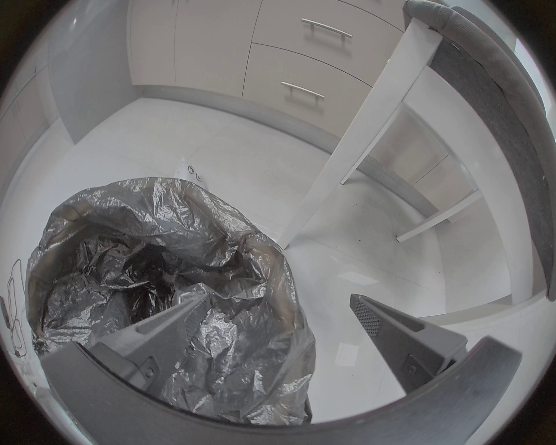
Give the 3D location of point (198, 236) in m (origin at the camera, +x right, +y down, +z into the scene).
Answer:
(-0.054, 0.010, 0.096)

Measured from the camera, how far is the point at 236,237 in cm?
9.6

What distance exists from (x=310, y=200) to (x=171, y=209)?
17.3cm

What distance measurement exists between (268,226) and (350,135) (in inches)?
11.76

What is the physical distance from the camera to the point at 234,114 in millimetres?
611

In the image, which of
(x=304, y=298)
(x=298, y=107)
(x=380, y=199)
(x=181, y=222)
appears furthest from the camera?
(x=380, y=199)

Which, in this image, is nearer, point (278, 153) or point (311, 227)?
point (311, 227)

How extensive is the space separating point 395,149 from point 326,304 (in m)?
0.603

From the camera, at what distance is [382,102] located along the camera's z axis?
0.284 ft

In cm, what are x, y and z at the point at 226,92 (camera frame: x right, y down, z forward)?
(-21.2, -53.8, 48.3)

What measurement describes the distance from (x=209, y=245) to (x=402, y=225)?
758 millimetres

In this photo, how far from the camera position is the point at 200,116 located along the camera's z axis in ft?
1.817

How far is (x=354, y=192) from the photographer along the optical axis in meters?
0.557

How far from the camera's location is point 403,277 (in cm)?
43.3

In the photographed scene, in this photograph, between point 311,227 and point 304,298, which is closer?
point 304,298

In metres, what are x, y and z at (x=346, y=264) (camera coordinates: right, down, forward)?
(0.195, 0.120, 0.399)

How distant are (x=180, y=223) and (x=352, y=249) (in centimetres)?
45.8

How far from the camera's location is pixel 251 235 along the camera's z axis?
0.313 feet

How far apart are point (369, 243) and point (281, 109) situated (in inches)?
23.12

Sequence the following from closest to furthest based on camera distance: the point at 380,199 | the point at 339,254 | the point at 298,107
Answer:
1. the point at 339,254
2. the point at 298,107
3. the point at 380,199

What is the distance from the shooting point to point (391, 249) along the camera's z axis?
0.475 metres

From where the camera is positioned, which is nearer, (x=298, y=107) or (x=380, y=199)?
(x=298, y=107)

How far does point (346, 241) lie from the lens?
436 millimetres
